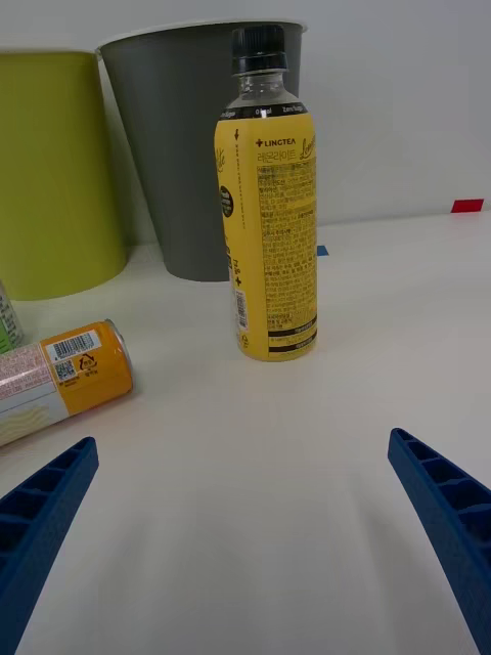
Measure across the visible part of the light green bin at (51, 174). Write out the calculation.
Real size ≈ 23.1 cm
Opposite edges: (64, 51), (64, 295)
Apparent size = 295 - 51 = 244 px
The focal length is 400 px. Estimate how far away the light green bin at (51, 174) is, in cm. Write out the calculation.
Depth = focal length * real size / apparent size = 400 * 23.1 / 244 = 37.9 cm
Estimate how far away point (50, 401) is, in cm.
23.8
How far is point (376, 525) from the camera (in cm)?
18.1
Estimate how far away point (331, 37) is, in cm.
46.8
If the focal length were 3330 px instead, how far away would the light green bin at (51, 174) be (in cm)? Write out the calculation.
Depth = focal length * real size / apparent size = 3330 * 23.1 / 244 = 315.3 cm
